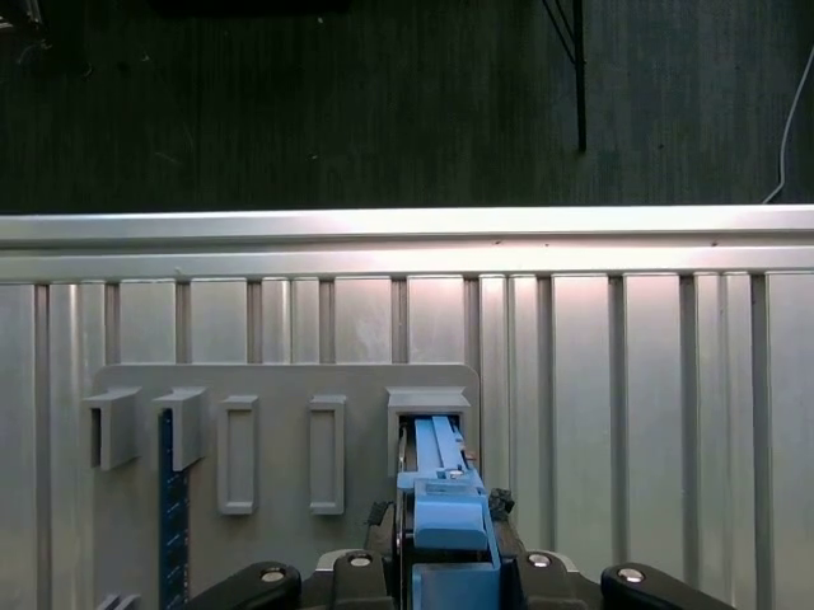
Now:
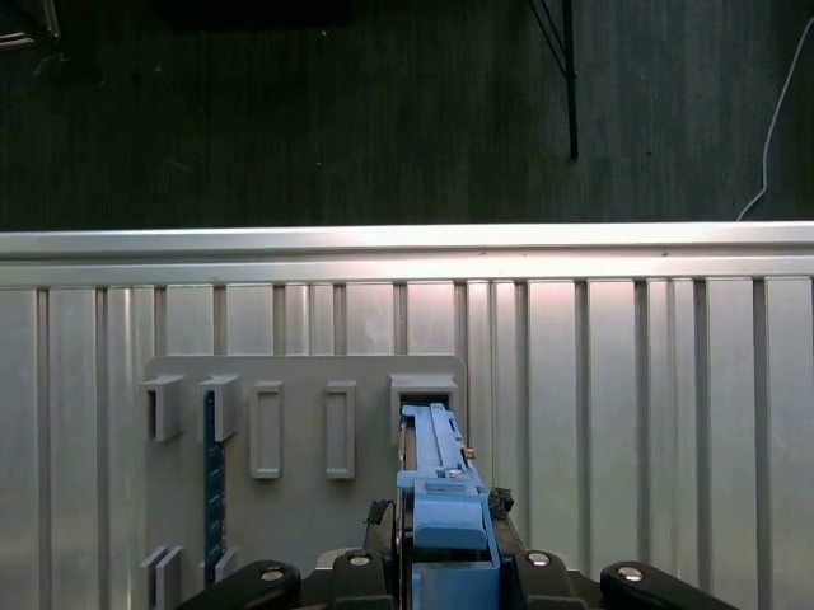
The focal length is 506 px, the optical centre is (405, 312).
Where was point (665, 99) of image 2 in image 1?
[678, 90]
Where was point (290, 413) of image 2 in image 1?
[267, 434]
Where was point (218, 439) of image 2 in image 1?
[176, 467]
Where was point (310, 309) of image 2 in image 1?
[292, 309]
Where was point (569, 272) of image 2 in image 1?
[601, 265]
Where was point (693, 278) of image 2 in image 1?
[750, 272]
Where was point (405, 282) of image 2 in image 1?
[405, 277]
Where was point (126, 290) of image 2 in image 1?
[72, 286]
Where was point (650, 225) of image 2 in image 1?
[698, 208]
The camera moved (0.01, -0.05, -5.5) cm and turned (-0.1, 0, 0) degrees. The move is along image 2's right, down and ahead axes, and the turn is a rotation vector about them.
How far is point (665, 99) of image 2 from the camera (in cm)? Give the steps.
Match in image 1: (678, 90)
Lens distortion: small
Corrected for the turn = (678, 90) rotated by (0.1, 0, 0) degrees = (678, 89)
Parallax in x = 678 - 665 = 13 px
Pixels from centre = 678 - 405 = 273 px
Depth = (focal length × move right - pixels from centre × move ahead) / parallax = (506 × 0.01 - 273 × (-5.5)) / 13 = (5.06 - (-1501.5)) / 13 = 1506.56 / 13 = 115.9 cm
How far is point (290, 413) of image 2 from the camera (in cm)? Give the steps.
Match in image 1: (267, 434)
Lens distortion: small
Corrected for the turn = (267, 434) rotated by (0.1, 0, 0) degrees = (267, 433)
Parallax in x = 267 - 290 = -23 px
Pixels from centre = 267 - 405 = -138 px
Depth = (focal length × move right - pixels from centre × move ahead) / parallax = (506 × 0.01 - (-138) × (-5.5)) / (-23) = (5.06 - 759) / (-23) = -753.94 / (-23) = 32.8 cm
